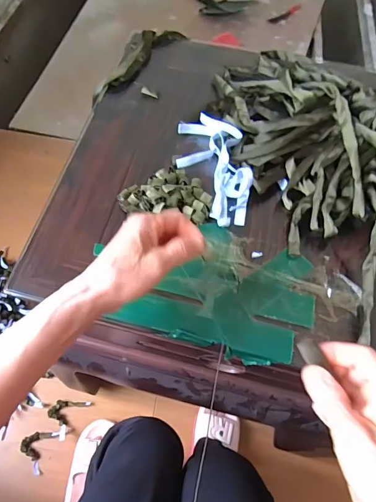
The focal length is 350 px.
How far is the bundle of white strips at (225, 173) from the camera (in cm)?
49.3
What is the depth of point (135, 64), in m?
0.603
